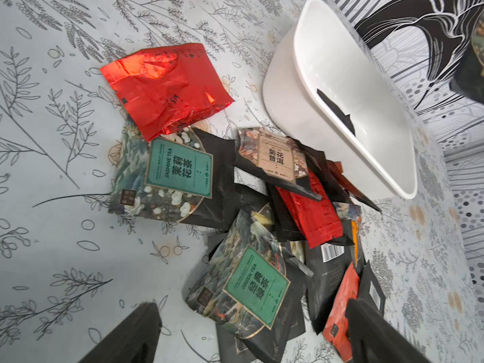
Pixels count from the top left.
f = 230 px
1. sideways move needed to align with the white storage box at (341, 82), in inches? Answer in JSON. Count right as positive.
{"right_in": 5.6}
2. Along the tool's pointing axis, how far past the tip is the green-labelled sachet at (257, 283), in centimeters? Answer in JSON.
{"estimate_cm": 6.2}
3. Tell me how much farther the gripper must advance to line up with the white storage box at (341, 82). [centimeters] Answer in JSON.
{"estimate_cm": 30.9}
